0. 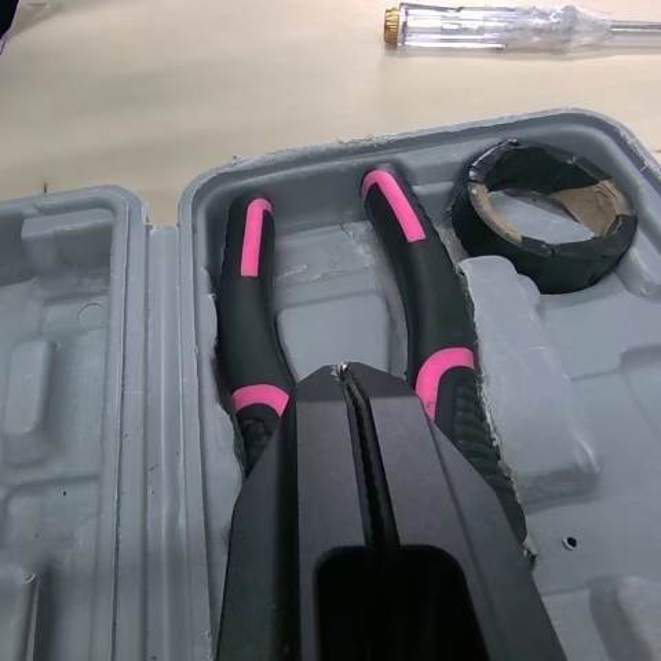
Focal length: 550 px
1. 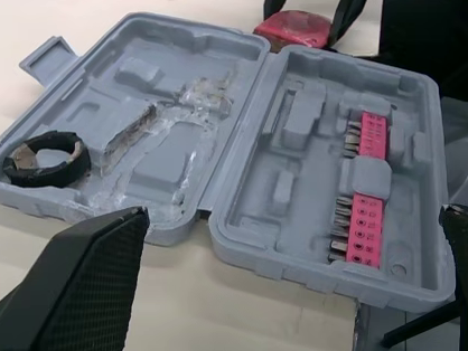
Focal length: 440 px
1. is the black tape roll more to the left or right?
left
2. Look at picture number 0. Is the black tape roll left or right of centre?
right
